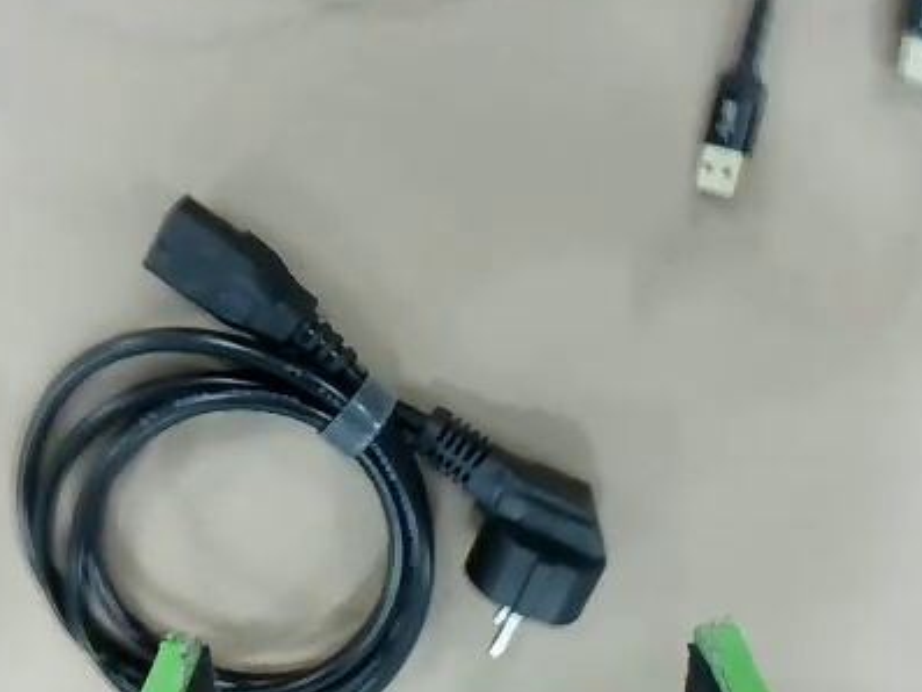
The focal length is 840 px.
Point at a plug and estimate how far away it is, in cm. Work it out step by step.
Pixel: (210, 261)
Endpoints: (161, 229), (310, 324)
Apparent size = √((310 - 161)² + (324 - 229)²) = 177 px
Real size ≈ 4.5 cm
Depth = focal length · real size / apparent size = 840 · 4.5 / 177 = 21.4 cm
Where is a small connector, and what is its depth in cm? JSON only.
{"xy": [737, 114], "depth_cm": 20.9}
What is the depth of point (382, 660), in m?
0.241
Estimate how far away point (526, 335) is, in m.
0.233
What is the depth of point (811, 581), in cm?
26.9
